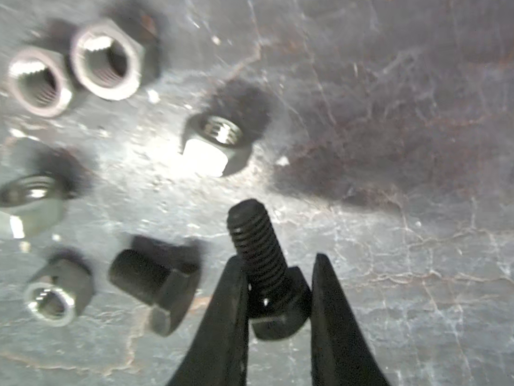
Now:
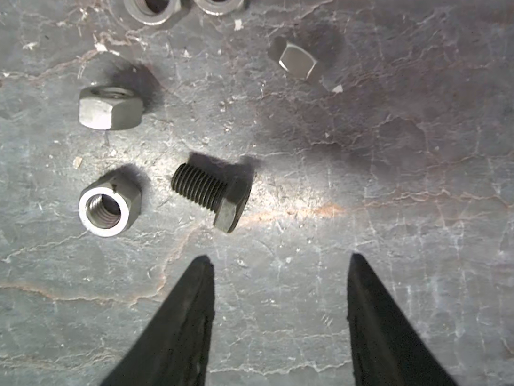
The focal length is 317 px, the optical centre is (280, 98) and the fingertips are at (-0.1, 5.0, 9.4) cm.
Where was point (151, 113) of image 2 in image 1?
[82, 197]
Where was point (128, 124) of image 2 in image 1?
[45, 225]
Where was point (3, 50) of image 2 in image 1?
out of view
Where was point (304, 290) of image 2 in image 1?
[278, 370]
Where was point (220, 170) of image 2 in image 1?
[166, 252]
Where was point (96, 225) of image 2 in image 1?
[46, 316]
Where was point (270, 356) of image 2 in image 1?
out of view
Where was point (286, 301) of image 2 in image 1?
[260, 379]
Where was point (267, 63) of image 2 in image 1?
[194, 137]
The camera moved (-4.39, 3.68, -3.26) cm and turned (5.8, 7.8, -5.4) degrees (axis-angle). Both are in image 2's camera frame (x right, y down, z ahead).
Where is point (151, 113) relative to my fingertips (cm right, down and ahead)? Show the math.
Match in image 1: (82, 197)
Lens distortion: small
Without the rotation = (82, 197) rotated by (-5.8, -7.8, 5.4) degrees = (-5, 222)
Shift in x = -5 - 151 = -156 px
Pixels from centre = -5 - 280 = -285 px
Depth = (focal length * move right - pixels from centre * move ahead) / shift = (317 * (-4.39) - (-285) * (-3.26)) / (-156) = (-1391.63 - 929.1) / (-156) = -2320.73 / (-156) = 14.9 cm
Right of the camera = (x - centre x) * depth / focal length = (151 - 280) * 14.9 / 317 = -6.1 cm
Down from the camera = (y - centre y) * depth / focal length = (113 - 98) * 14.9 / 317 = 0.7 cm
Offset = (right, down, depth) - fingertips = (-6.1, 0.7, 14.9) - (-0.1, 5.0, 9.4) = (-6.0, -4.3, 5.5) cm
Would closing now pinch that exact spot? no
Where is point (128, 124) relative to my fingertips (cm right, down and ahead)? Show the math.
Match in image 1: (45, 225)
Lens distortion: small
Without the rotation = (45, 225) rotated by (-5.8, -7.8, 5.4) degrees = (-59, 254)
Shift in x = -59 - 128 = -187 px
Pixels from centre = -59 - 280 = -339 px
Depth = (focal length * move right - pixels from centre * move ahead) / shift = (317 * (-4.39) - (-339) * (-3.26)) / (-187) = (-1391.63 - 1105.14) / (-187) = -2496.77 / (-187) = 13.4 cm
Right of the camera = (x - centre x) * depth / focal length = (128 - 280) * 13.4 / 317 = -6.4 cm
Down from the camera = (y - centre y) * depth / focal length = (124 - 98) * 13.4 / 317 = 1.1 cm
Offset = (right, down, depth) - fingertips = (-6.4, 1.1, 13.4) - (-0.1, 5.0, 9.4) = (-6.3, -3.9, 4.0) cm
Would closing now pinch that exact spot? no
